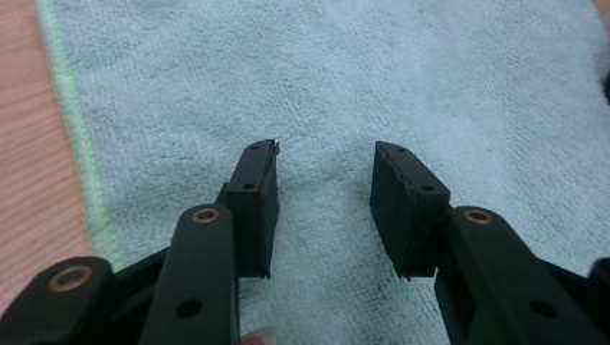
The cloth seen at (360, 86) — depth (cm)? Roughly is fine. Say it as you would aloud.

Thirteen centimetres.

Could you tell me how far apart the cloth seen at (360, 86) and the spot at (455, 328) really are (cm)? Roughly is fine. Say it as you would aloud.

Nine centimetres.

How far back from the lens is the spot at (512, 132) (cm)? Roughly is fine. Say it as you would aloud.

Fourteen centimetres.

Estimate the camera's range to the spot at (271, 285). Measure in cm. Roughly is fine. Say it as you would aloud.

Ten centimetres.

Find the distance between the spot at (512, 132) and the spot at (49, 306). Measure in cm. Roughly is fine. Say it as you would aloud.

Sixteen centimetres.

Can you tell me which is farther away, the spot at (156, 184) or the spot at (49, 306)?

The spot at (156, 184).

Where along the depth axis is the spot at (484, 210), counting from the camera (cm)? Roughly is fine. Say it as you would aloud.

Seven centimetres.

